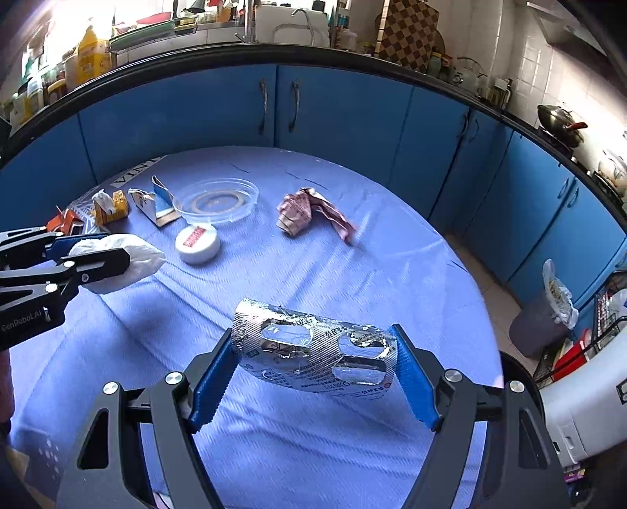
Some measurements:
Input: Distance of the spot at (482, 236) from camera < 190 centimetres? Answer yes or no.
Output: yes
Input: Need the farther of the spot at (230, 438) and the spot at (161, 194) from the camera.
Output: spot at (161, 194)
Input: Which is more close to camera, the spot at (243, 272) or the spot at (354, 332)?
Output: spot at (354, 332)
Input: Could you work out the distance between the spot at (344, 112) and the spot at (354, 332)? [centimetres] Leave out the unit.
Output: 51.7
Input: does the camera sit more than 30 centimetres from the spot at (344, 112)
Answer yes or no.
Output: yes
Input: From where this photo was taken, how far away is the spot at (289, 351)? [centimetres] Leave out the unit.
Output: 9.5
